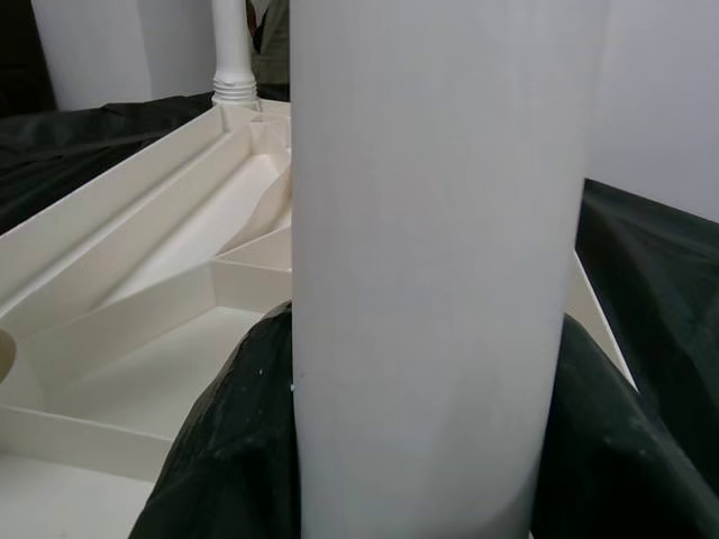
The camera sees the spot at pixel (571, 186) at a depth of 5.8 centimeters.
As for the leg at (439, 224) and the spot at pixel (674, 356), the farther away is the spot at pixel (674, 356).
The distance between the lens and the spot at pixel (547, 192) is 5.6 centimeters.
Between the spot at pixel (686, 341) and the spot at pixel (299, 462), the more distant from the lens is the spot at pixel (686, 341).
